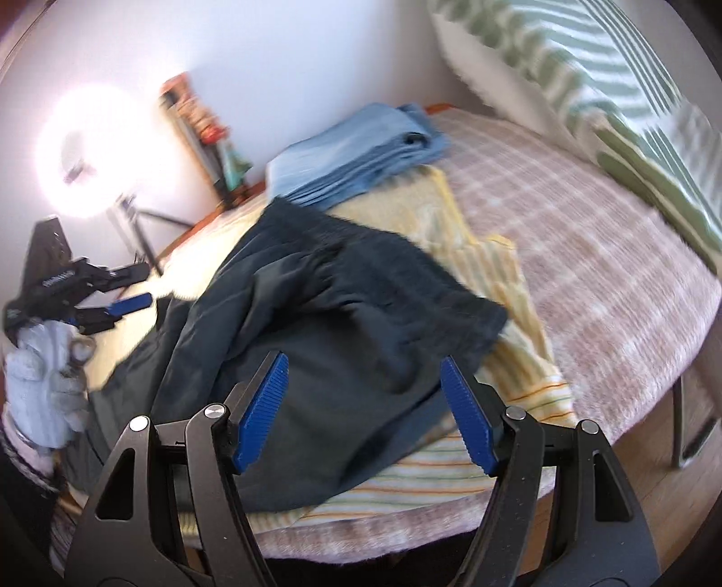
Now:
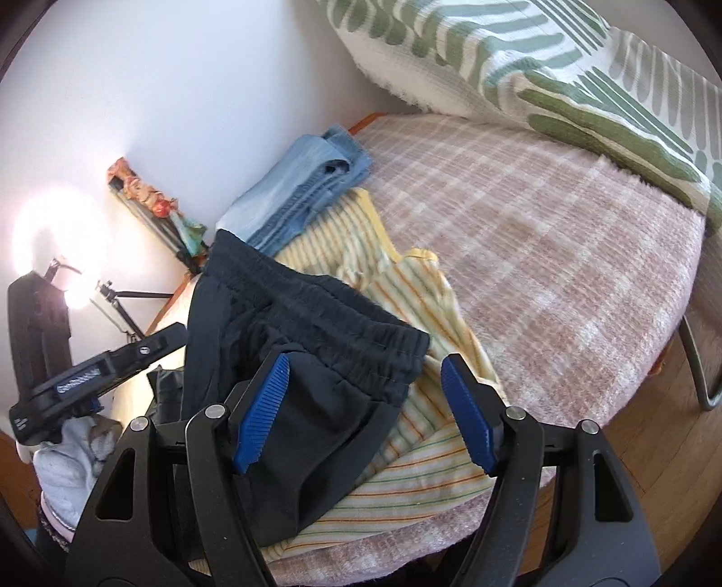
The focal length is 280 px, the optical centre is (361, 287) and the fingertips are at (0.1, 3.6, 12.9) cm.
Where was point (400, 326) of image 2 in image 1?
[486, 299]
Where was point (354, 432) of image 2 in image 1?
[426, 395]
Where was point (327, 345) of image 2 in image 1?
[399, 303]
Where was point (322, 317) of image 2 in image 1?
[397, 274]
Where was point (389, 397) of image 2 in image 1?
[467, 363]
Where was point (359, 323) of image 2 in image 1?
[438, 287]
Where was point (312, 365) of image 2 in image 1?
[380, 321]
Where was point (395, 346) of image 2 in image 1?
[480, 315]
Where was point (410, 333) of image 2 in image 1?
[495, 306]
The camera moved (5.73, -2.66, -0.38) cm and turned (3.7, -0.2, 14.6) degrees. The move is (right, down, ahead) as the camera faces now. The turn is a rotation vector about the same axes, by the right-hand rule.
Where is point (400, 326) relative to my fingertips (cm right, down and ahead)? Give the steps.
In image 1: (486, 299)
Lens distortion: too large to triangulate
Estimated depth ≈ 17.2 cm
Right of the camera = (x - centre x) * depth / focal length = (400 - 361) * 17.2 / 280 = 2.4 cm
Down from the camera = (y - centre y) * depth / focal length = (326 - 287) * 17.2 / 280 = 2.4 cm
Offset = (right, down, depth) - fingertips = (2.4, 2.4, 17.2) - (0.1, 3.6, 12.9) = (2.3, -1.2, 4.3) cm
Would closing now pinch that exact spot? no
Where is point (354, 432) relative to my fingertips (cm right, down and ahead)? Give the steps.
In image 1: (426, 395)
Lens distortion: large, but it has little effect on this depth
Without the rotation = (426, 395) rotated by (-3.7, 0.2, -14.6) degrees = (457, 395)
Shift in x = 457 - 354 = 103 px
Pixels from centre = 457 - 361 = 96 px
Depth = (focal length * move right - pixels from centre * move ahead) / shift = (280 * 5.73 - 96 * (-0.38)) / 103 = (1604.4 - (-36.48)) / 103 = 1640.88 / 103 = 15.9 cm
Right of the camera ≈ -0.4 cm
Down from the camera ≈ 9.1 cm
Offset = (right, down, depth) - fingertips = (-0.4, 9.1, 15.9) - (0.1, 3.6, 12.9) = (-0.5, 5.5, 3.0) cm
Would closing now pinch that exact spot? no
